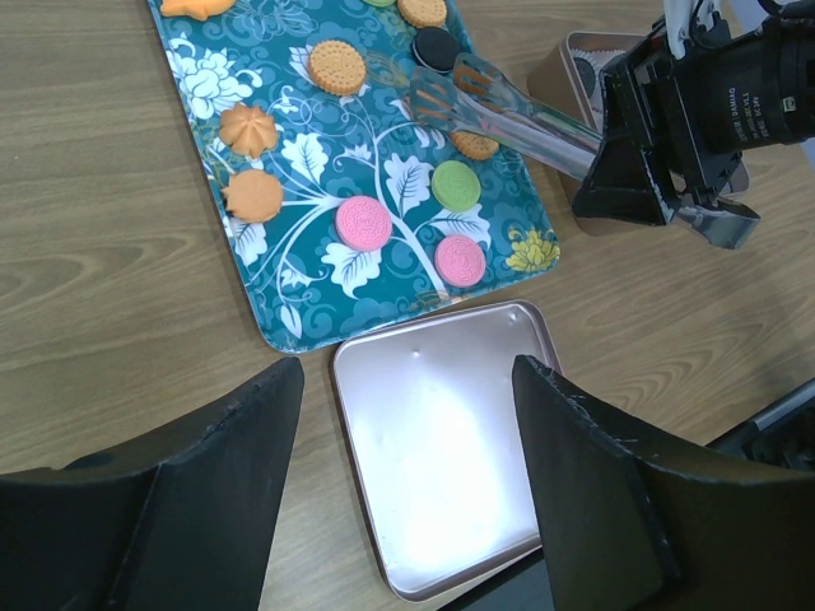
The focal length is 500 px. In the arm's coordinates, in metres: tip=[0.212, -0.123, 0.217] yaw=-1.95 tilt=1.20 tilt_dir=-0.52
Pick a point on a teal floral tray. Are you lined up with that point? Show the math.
Teal floral tray: pixel (318, 293)
Spot straight below the gripper: (304, 419)
Gap right in the picture ≈ 0.005 m
Gap up in the picture ≈ 0.089 m
Picture right, in the arm's axes = (cos(yaw), sin(yaw)) = (cos(-1.95), sin(-1.95)) = (-0.370, -0.929)
Picture up, in the arm's axes = (-sin(yaw), cos(yaw)) = (0.929, -0.370)
Move = gap right × picture right + gap up × picture up = 0.005 × (-0.370, -0.929) + 0.089 × (0.929, -0.370) = (0.081, -0.038) m
Goal = tip + move = (0.212, -0.123) + (0.081, -0.038) = (0.293, -0.161) m
Length of the move = √(0.081² + (-0.038)²) = 0.089 m
Lined up (within 0.02 m)? 0.089 ≥ 0.02, so no
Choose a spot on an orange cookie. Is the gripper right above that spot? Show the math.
Orange cookie: pixel (252, 194)
Spot straight below the gripper: (304, 419)
Gap right in the picture ≈ -0.047 m
Gap up in the picture ≈ 0.153 m
Picture right, in the arm's axes = (cos(yaw), sin(yaw)) = (cos(-1.95), sin(-1.95)) = (-0.370, -0.929)
Picture up, in the arm's axes = (-sin(yaw), cos(yaw)) = (0.929, -0.370)
Move = gap right × picture right + gap up × picture up = -0.047 × (-0.370, -0.929) + 0.153 × (0.929, -0.370) = (0.160, -0.013) m
Goal = tip + move = (0.212, -0.123) + (0.160, -0.013) = (0.372, -0.136) m
Length of the move = √(0.160² + (-0.013)²) = 0.161 m
Lined up (within 0.02 m)? 0.161 ≥ 0.02, so no
